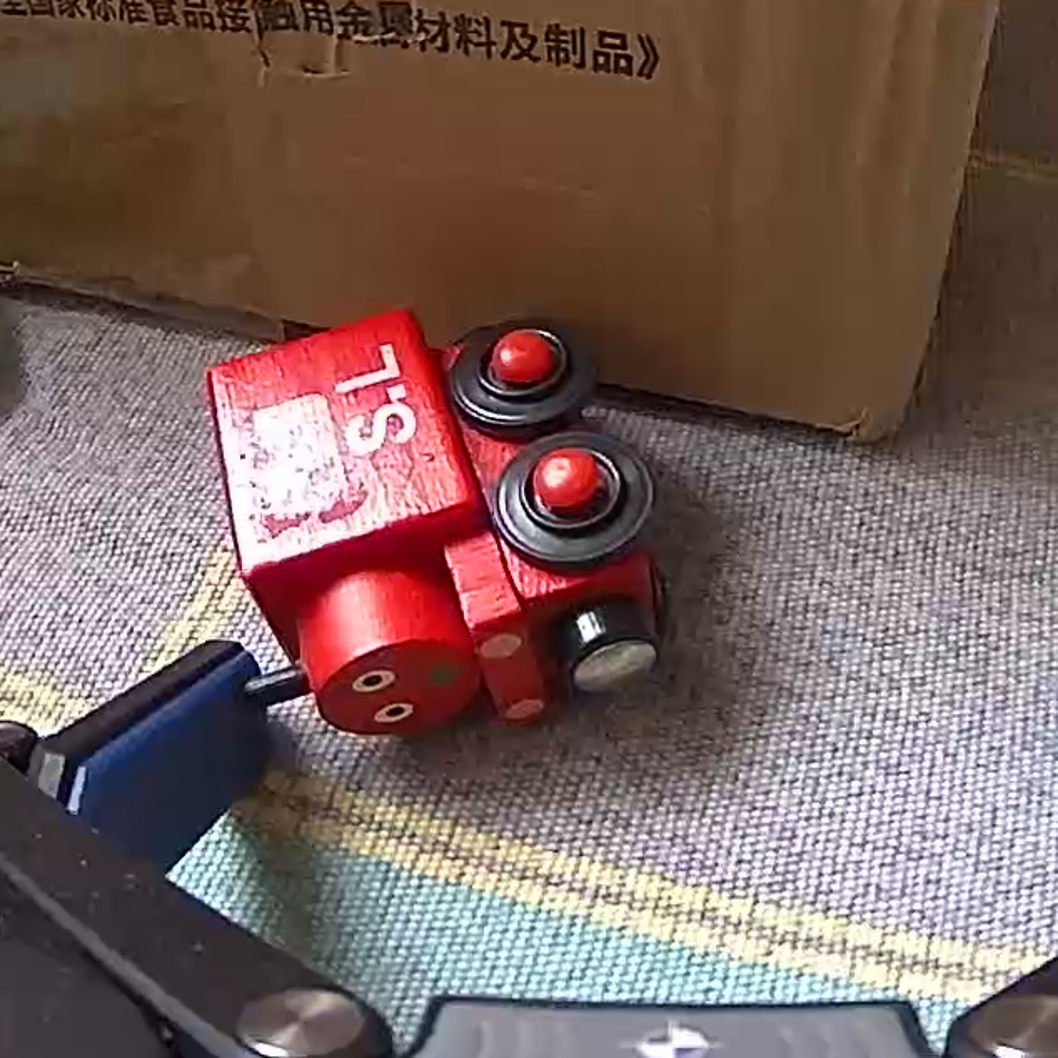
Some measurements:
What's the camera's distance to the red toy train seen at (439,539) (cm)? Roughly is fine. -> about 14 cm
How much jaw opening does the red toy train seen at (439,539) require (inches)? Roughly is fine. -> about 2 in
